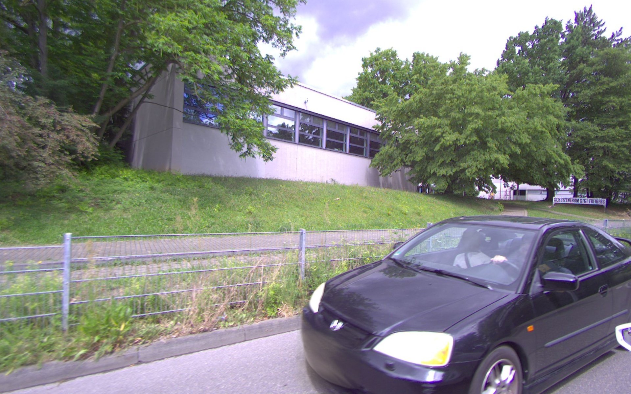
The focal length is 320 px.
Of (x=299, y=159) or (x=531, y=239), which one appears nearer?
(x=531, y=239)

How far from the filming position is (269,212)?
12.5 meters

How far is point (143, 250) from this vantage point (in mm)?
6871

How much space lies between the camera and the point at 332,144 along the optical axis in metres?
33.5

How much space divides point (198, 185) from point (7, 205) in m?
6.30

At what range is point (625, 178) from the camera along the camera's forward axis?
28.2m

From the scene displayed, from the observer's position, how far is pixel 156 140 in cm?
2040

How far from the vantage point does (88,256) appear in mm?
6189

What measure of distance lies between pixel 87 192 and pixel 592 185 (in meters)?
40.3

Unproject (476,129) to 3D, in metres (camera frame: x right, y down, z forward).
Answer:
(11.25, -4.78, 22.93)

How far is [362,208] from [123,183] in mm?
10124

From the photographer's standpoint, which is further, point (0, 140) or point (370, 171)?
point (370, 171)

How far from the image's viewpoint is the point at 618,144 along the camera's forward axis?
27508 mm

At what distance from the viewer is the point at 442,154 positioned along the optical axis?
74.8 feet

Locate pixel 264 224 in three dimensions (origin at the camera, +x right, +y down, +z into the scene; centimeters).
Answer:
(-188, 83, 1133)

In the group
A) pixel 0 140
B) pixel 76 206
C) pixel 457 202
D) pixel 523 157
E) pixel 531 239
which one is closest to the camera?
pixel 531 239

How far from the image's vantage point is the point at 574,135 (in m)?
28.1

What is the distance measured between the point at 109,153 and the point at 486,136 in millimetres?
22195

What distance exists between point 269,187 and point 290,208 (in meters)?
2.66

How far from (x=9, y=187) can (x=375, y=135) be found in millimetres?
28241

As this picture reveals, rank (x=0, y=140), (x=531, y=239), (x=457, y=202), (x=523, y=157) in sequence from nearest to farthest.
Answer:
1. (x=531, y=239)
2. (x=0, y=140)
3. (x=457, y=202)
4. (x=523, y=157)

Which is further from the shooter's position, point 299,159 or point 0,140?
point 299,159

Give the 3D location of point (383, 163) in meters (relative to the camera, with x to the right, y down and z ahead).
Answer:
(6.08, -3.24, 30.09)
